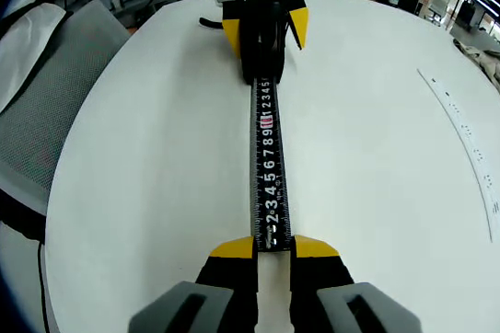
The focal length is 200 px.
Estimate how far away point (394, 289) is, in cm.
10.1
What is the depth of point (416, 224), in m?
0.128
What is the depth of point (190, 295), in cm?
4.7
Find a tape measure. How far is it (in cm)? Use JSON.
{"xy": [271, 223], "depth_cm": 11.8}
